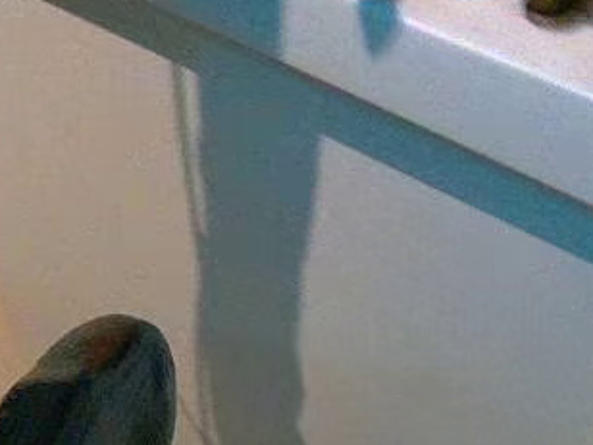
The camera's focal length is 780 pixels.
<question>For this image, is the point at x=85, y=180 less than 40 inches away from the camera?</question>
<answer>yep</answer>
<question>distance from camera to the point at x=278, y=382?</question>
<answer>18.1 inches</answer>
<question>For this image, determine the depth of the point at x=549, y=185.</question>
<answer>9.4 inches</answer>
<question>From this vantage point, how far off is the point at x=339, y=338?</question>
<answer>15.1 inches</answer>
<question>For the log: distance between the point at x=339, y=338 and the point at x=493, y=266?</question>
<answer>4.7 inches</answer>
